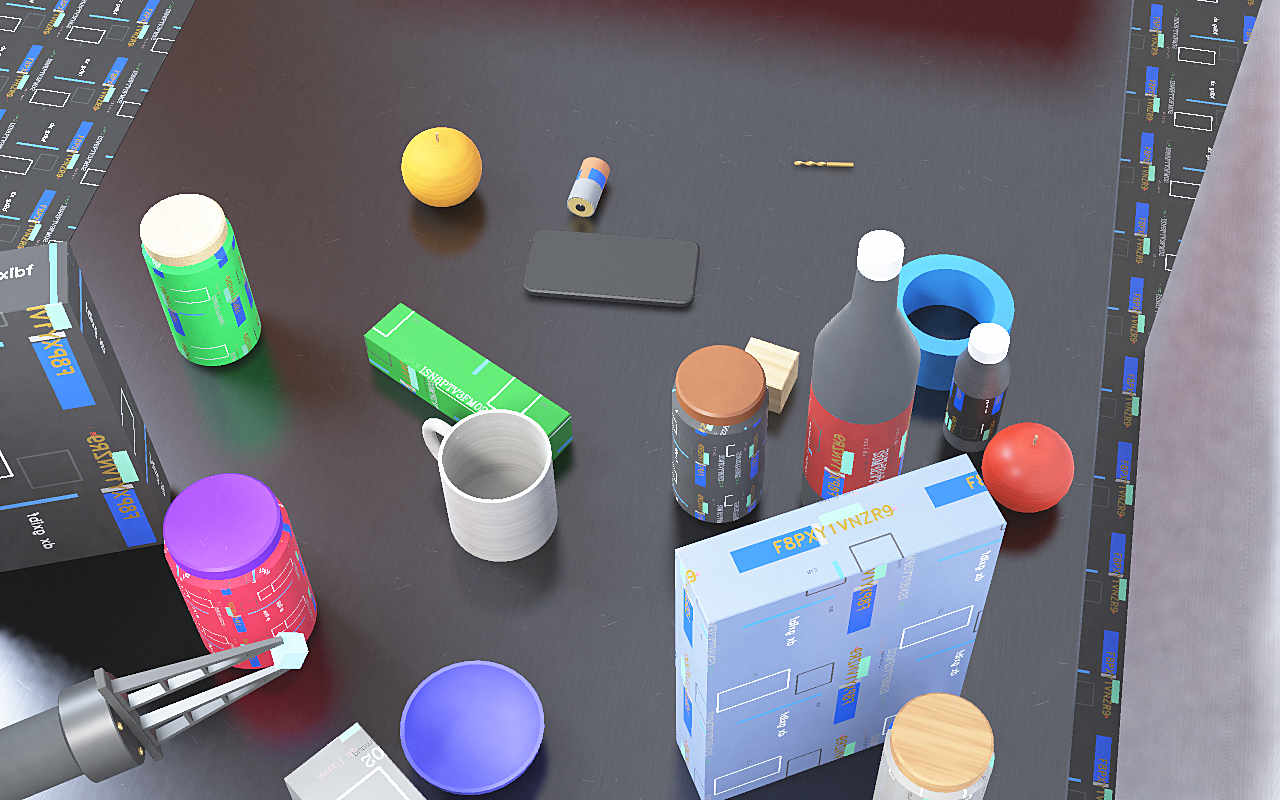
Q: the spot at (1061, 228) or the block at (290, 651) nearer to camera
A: block at (290, 651)
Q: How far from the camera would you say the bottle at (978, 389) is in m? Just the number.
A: 1.41
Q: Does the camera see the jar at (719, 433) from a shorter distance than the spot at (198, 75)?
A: Yes
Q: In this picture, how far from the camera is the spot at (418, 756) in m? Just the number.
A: 1.31
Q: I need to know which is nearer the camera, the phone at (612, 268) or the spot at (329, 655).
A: spot at (329, 655)
